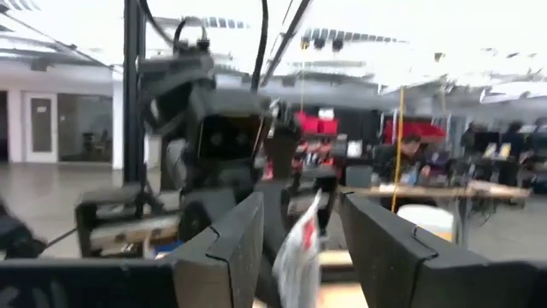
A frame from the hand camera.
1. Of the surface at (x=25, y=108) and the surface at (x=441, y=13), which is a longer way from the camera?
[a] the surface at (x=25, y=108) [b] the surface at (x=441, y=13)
a
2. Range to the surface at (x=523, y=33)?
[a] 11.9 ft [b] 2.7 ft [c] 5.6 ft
a
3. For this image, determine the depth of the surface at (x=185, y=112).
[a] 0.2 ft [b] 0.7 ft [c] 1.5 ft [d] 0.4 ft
b
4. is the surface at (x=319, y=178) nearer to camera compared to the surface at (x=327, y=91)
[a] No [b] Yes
b
